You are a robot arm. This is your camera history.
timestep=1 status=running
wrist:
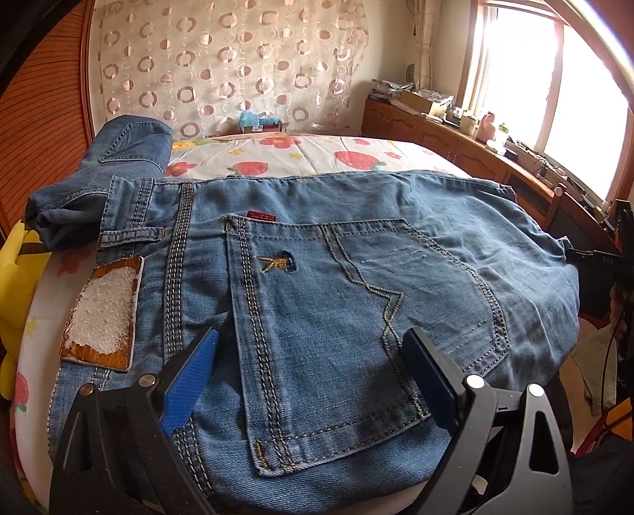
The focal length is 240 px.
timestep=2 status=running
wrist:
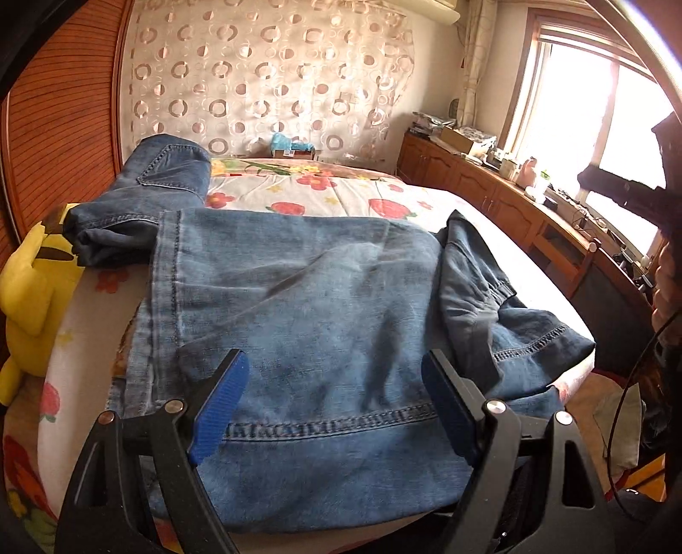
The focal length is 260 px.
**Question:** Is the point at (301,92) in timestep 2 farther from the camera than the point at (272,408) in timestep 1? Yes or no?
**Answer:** yes

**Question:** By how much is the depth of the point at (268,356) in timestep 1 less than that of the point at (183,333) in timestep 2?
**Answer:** 3.9cm

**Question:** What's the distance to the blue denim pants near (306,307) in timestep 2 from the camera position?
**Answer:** approx. 17.1cm

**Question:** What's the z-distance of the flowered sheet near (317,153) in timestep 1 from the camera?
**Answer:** approx. 33.9cm

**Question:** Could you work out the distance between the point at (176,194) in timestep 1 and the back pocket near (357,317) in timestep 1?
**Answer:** approx. 15.5cm

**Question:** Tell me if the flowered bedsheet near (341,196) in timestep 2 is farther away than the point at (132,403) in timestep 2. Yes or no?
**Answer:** yes

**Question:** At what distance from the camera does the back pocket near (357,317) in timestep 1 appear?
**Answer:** approx. 11.8cm

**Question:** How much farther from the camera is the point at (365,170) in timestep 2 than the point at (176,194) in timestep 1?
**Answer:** 130.2cm

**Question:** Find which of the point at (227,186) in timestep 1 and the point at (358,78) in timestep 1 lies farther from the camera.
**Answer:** the point at (358,78) in timestep 1

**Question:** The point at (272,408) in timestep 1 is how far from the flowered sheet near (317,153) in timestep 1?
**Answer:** approx. 34.2cm

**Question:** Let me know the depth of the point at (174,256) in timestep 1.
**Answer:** approx. 12.8cm

